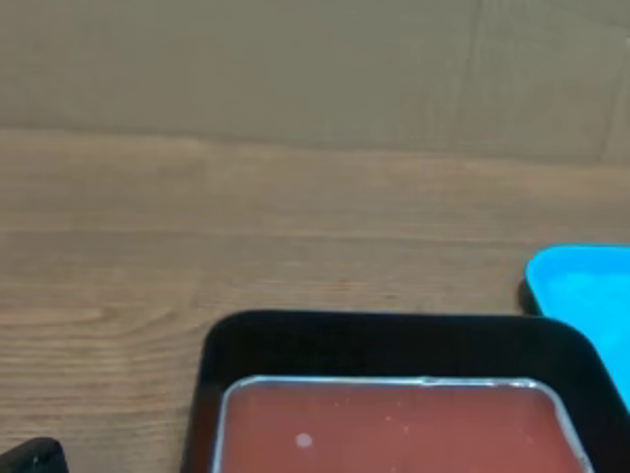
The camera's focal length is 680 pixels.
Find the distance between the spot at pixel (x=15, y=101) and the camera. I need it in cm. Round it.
60 centimetres.
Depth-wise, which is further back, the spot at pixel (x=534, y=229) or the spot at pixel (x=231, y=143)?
The spot at pixel (x=231, y=143).
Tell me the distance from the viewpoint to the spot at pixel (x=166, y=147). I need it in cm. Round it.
59 centimetres.
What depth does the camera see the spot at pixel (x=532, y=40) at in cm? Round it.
57 centimetres.
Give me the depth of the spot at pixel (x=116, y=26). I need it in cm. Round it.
57 centimetres.
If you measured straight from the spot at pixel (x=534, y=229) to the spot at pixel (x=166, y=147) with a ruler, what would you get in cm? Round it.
31 centimetres.
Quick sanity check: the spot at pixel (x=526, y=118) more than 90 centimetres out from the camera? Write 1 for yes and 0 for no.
0
